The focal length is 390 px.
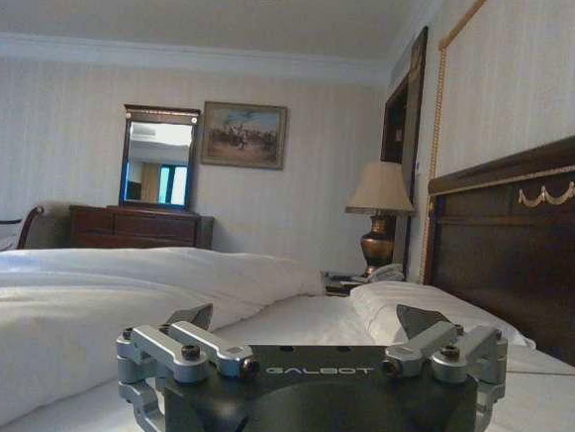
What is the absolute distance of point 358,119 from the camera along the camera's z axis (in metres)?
3.692

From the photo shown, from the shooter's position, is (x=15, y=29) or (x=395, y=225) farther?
(x=15, y=29)

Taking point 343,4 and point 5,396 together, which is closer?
point 5,396

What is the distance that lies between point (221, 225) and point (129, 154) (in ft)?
3.666

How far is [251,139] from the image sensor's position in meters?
3.714

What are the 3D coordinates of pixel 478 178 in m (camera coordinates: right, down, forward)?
(0.709, -0.138, 1.437)

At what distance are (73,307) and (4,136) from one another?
399.0cm

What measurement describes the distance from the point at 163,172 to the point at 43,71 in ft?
5.147

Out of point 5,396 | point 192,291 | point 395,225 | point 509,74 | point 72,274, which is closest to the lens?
point 5,396

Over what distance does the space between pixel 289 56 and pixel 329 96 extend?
53.4 centimetres

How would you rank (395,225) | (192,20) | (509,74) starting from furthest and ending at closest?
(192,20)
(395,225)
(509,74)

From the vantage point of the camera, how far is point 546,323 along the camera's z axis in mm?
982

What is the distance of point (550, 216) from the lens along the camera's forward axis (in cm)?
100.6

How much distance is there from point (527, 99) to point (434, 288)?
78.7 centimetres

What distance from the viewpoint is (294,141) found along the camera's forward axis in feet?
12.154

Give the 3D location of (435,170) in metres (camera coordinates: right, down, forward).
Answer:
(0.798, -0.242, 2.086)

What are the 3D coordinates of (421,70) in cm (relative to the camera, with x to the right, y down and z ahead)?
(86.9, -94.3, 253.1)

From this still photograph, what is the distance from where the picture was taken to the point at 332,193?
12.086 feet

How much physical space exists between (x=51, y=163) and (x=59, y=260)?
345.1 cm

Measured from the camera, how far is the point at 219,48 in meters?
3.669

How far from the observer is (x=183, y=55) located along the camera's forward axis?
3.751 metres

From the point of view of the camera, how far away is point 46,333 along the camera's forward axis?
0.644m
